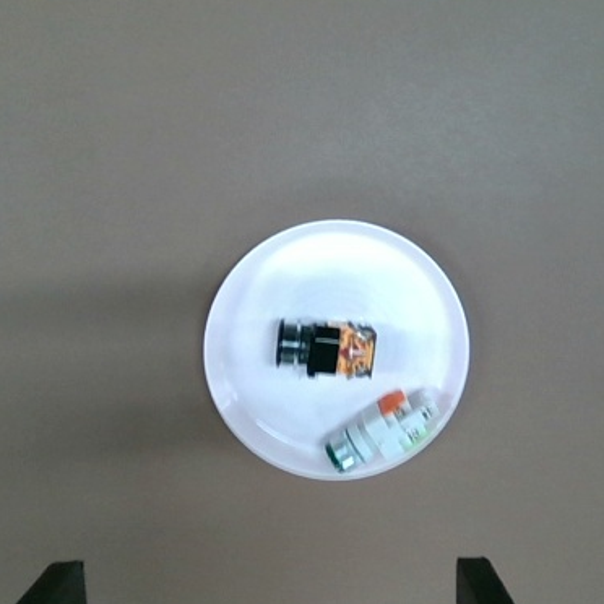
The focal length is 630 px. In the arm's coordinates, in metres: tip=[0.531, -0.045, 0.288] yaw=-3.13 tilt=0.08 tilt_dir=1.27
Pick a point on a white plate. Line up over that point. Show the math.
White plate: pixel (328, 270)
Going straight down, the gripper lands at: (301, 354)
Offset right in the picture ≈ 0.020 m
Offset up in the picture ≈ 0.055 m
Picture right, in the arm's axes = (cos(yaw), sin(yaw)) = (cos(-3.13), sin(-3.13)) = (-1.000, -0.012)
Picture up, in the arm's axes = (-sin(yaw), cos(yaw)) = (0.012, -1.000)
Move = offset right × picture right + offset up × picture up = 0.020 × (-1.000, -0.012) + 0.055 × (0.012, -1.000) = (-0.019, -0.055) m
New position = tip + move = (0.531, -0.045) + (-0.019, -0.055) = (0.512, -0.100) m
Length of the move = √((-0.019)² + (-0.055)²) = 0.058 m
Lined up to begin with (within 0.02 m)? 0.058 ≥ 0.02, so no
